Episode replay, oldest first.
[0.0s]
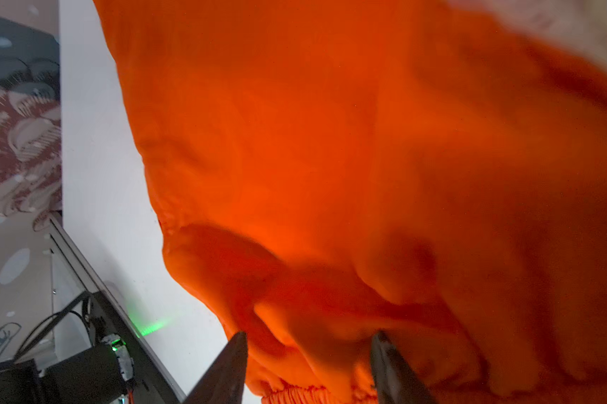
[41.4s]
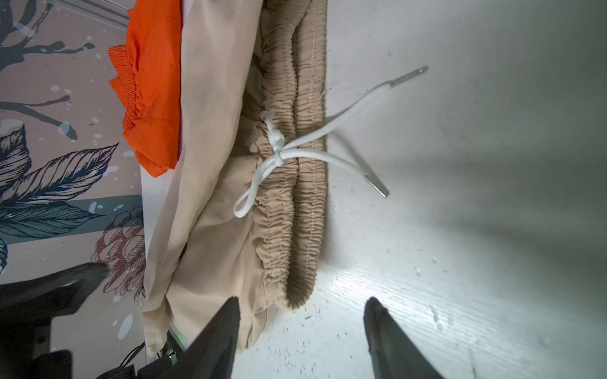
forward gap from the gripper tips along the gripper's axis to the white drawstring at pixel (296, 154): 90 mm.
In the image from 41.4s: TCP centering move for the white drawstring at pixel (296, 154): 3 mm left, 36 mm up.
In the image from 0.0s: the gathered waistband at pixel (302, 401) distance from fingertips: 46 mm.
